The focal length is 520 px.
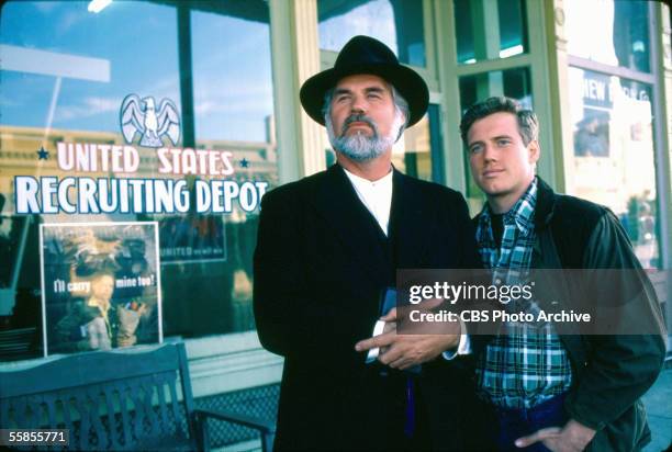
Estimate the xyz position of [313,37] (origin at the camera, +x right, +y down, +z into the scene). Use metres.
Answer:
(-0.15, -1.24, 3.43)

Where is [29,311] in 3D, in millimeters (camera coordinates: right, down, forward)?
(-1522, 422, 2590)

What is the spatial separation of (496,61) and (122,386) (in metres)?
3.64

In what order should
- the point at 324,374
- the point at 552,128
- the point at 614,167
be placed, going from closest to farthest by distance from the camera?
1. the point at 324,374
2. the point at 552,128
3. the point at 614,167

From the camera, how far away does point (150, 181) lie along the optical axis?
9.66 ft

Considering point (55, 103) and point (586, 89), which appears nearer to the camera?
point (55, 103)

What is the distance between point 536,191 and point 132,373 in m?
2.03

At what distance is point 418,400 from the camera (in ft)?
5.12

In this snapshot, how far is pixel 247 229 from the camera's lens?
3309 millimetres

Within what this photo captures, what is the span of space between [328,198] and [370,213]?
144mm

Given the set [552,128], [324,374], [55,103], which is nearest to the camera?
[324,374]

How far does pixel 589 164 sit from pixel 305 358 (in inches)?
158

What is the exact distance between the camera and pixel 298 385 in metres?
1.57

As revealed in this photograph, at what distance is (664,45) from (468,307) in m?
5.15

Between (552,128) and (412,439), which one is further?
(552,128)

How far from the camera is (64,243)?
268 centimetres

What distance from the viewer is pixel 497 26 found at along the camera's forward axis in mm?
4426

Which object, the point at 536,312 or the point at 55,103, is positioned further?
the point at 55,103

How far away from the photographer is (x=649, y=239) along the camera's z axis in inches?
208

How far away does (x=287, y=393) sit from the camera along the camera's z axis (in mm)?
1596

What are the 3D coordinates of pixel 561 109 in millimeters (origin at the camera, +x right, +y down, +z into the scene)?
(1765, -915, 4086)

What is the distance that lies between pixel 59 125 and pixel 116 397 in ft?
4.68

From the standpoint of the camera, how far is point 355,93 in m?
1.83
